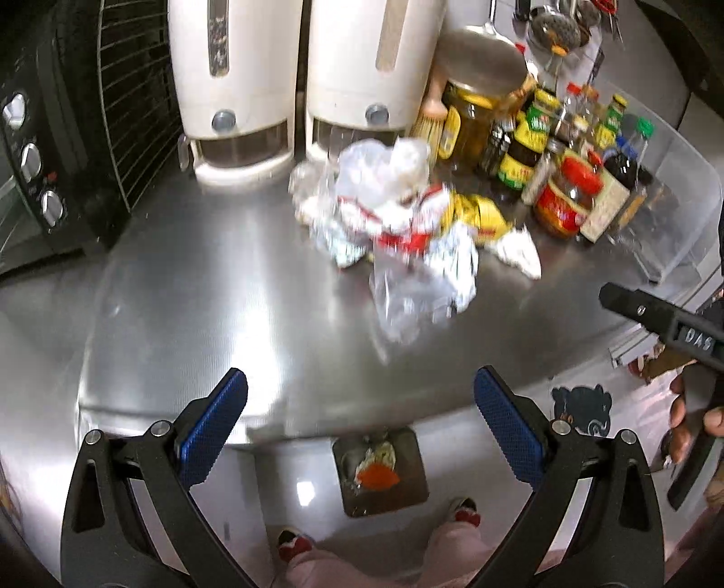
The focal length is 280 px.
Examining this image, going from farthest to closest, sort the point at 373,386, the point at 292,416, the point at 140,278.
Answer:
the point at 140,278 > the point at 373,386 > the point at 292,416

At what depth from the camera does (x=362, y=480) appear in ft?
1.717

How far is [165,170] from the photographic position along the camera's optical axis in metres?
0.330

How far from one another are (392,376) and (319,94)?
315 millimetres

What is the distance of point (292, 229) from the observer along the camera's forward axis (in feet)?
0.908

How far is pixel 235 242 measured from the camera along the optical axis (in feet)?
0.847

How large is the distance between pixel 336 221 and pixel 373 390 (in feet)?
0.507

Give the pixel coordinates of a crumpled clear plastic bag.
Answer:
(407, 294)

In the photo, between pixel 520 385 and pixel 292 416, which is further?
pixel 520 385

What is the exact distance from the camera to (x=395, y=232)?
22.6 cm

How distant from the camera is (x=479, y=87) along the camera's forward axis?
0.273m

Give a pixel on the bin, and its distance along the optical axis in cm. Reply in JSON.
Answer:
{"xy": [380, 471], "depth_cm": 54.2}

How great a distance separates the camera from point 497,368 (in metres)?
0.210

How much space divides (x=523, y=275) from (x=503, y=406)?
250 mm

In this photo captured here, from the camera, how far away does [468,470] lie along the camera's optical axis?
81.5 cm

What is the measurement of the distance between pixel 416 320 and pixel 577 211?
28.9cm

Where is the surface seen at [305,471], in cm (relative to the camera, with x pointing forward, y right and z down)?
(76.1, -18.5, 58.9)

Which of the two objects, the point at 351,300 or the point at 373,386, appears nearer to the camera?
the point at 373,386

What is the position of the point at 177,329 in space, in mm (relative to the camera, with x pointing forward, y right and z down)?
(195, -155, 32)
